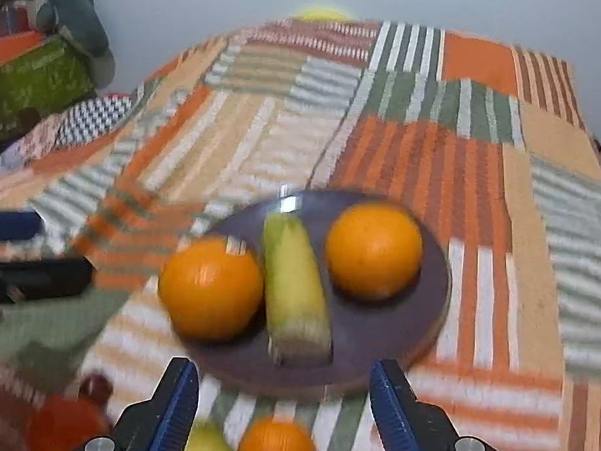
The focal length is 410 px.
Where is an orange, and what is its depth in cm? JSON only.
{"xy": [210, 287], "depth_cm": 23.3}
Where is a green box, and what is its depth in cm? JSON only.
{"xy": [45, 78], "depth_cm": 123.4}
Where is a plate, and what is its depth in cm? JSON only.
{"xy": [400, 326], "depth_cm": 24.1}
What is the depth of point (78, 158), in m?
0.508
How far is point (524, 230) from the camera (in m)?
0.303
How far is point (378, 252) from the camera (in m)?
0.242
